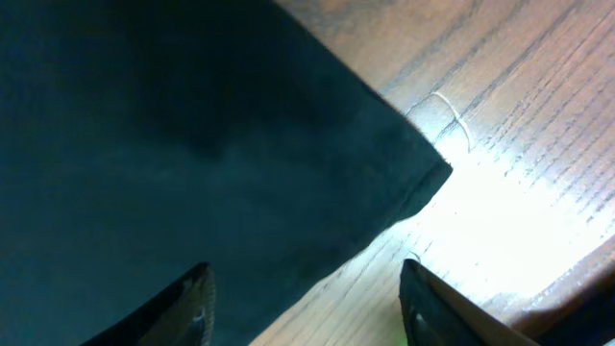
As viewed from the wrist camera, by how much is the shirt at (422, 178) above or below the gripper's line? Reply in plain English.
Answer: The gripper-frame vertical offset from the gripper line to the shirt at (422, 178) comes out to 0.012m up.
